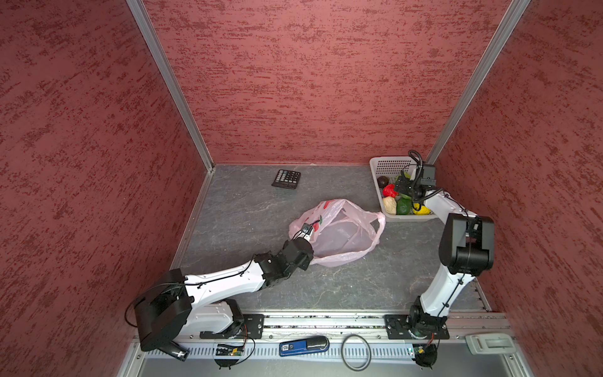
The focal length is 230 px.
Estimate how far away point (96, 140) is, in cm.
60.1
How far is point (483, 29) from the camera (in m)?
0.789
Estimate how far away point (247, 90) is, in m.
0.941
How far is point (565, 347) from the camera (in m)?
0.598
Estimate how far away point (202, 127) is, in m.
1.093
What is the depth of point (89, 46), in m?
0.581
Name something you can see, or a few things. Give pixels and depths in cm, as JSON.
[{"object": "blue black device", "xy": [316, 344], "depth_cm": 67.2}, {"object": "black calculator", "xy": [288, 178], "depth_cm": 115.3}, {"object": "black cable ring", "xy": [370, 352], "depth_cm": 70.4}]
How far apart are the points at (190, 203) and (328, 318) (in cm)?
80.3
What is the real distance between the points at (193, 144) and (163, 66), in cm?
36.4
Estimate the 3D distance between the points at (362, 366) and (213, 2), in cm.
121.3
